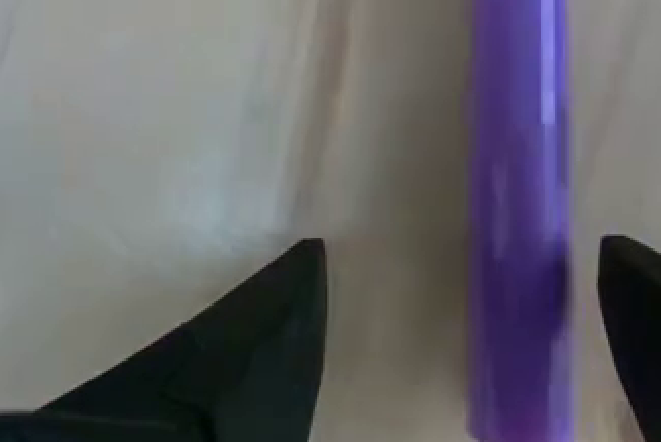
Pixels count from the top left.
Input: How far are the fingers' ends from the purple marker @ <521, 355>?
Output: 0.015 meters
